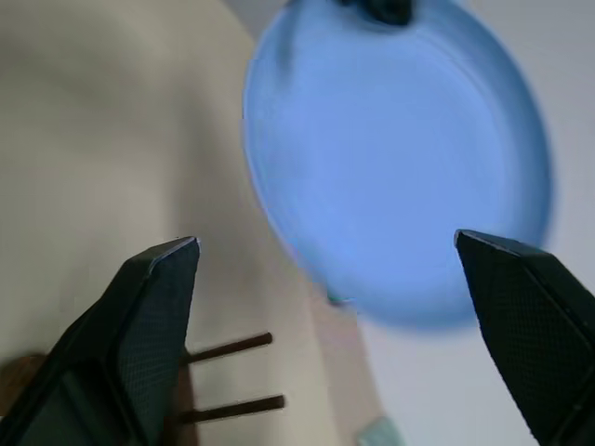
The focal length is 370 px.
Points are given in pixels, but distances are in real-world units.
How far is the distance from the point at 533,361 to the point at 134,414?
7.6 centimetres

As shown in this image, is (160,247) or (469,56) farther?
(469,56)

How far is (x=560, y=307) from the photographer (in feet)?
0.211

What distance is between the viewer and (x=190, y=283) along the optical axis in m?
0.095

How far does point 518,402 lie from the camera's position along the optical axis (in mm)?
76

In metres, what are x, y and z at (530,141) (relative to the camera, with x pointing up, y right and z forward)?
(0.051, 0.150, 0.229)

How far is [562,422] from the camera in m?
0.065

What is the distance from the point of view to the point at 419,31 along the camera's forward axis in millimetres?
220

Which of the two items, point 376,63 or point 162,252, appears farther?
point 376,63

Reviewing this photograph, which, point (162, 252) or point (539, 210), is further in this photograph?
point (539, 210)

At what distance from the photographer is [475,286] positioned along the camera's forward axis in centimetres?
9.4

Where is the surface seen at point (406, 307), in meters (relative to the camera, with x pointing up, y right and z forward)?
(-0.041, 0.055, 0.177)

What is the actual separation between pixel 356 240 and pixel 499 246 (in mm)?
106

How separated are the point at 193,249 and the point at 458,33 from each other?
219 mm

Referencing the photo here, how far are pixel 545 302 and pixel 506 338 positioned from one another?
0.017 metres

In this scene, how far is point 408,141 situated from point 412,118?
1.6 centimetres

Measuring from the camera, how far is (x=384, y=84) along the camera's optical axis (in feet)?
0.705

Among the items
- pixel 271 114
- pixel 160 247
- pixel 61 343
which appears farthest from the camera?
pixel 271 114

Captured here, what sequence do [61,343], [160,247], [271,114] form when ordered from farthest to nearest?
[271,114]
[160,247]
[61,343]

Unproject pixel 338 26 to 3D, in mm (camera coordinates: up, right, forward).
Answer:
(108, 25, 199)

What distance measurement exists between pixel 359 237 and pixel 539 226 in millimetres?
116

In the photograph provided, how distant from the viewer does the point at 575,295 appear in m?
0.065

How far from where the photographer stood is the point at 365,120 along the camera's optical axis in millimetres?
207
